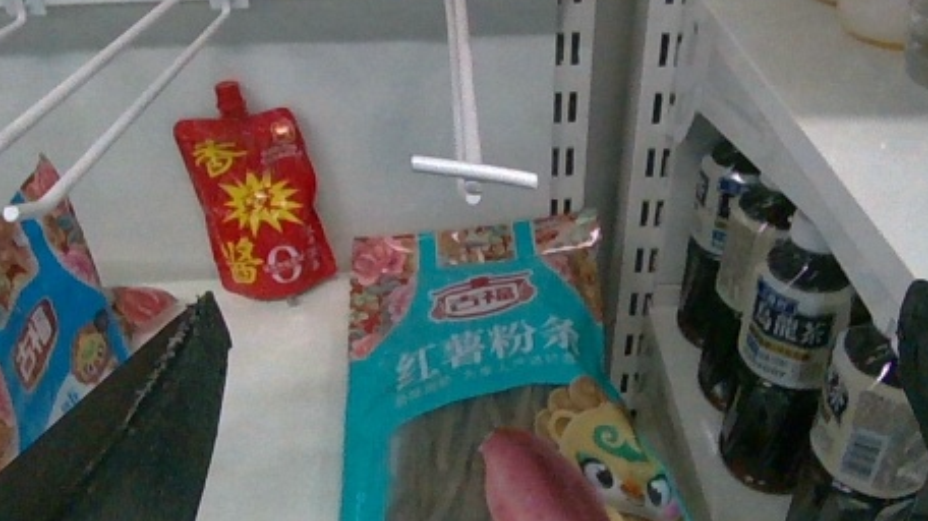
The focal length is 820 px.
The real-world width of the red packet at (247, 161) is close to 8.9 cm.
When the snack bag at (509, 493) and the red packet at (247, 161) are compared by distance to the camera, the closer is the snack bag.
